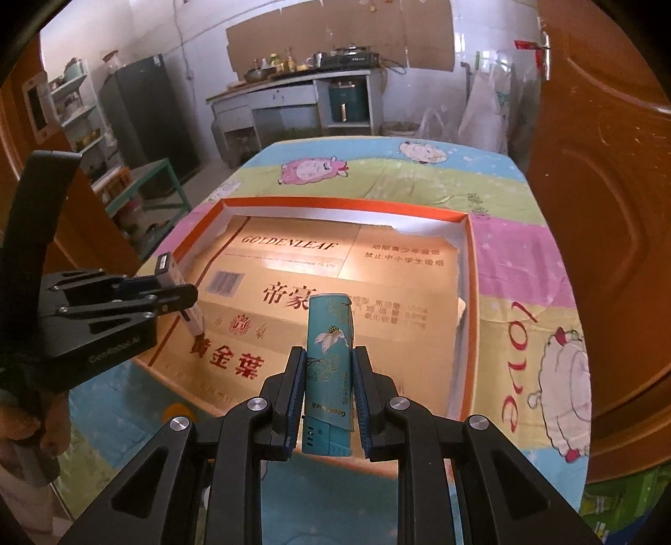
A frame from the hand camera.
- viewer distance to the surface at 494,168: 35 cm
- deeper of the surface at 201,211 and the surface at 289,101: The surface at 289,101
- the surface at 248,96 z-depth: 132 cm
